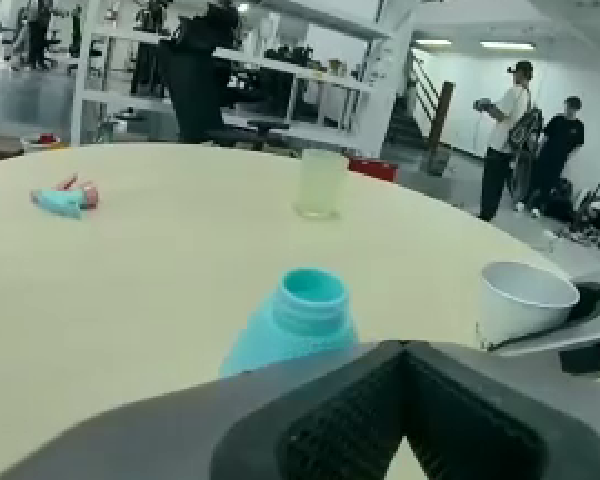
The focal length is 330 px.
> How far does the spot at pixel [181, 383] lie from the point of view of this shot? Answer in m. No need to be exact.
0.24m
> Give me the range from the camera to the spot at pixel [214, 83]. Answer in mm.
1676mm
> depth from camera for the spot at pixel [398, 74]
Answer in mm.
2230mm
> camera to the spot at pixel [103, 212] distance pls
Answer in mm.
430mm
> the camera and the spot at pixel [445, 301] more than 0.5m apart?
no
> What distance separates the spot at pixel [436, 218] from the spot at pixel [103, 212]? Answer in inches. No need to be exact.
23in
